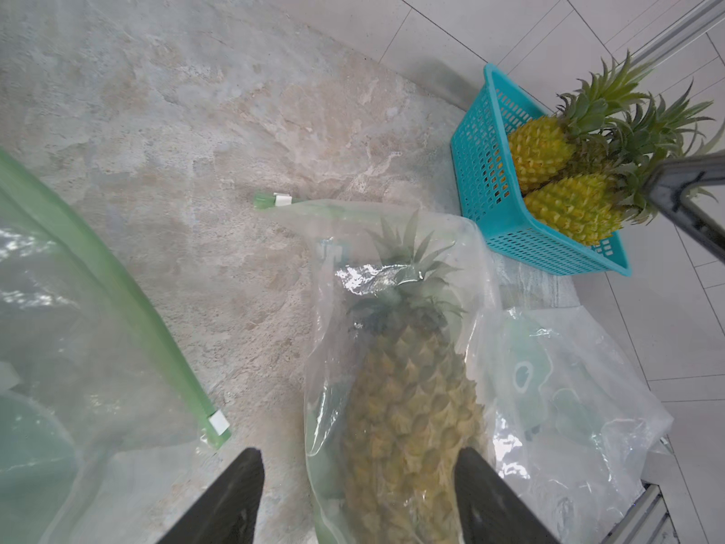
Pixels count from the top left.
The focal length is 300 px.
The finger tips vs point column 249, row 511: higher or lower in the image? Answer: Higher
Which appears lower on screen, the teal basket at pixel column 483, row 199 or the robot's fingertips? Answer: The robot's fingertips
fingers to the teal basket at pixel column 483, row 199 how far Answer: Approximately 407mm
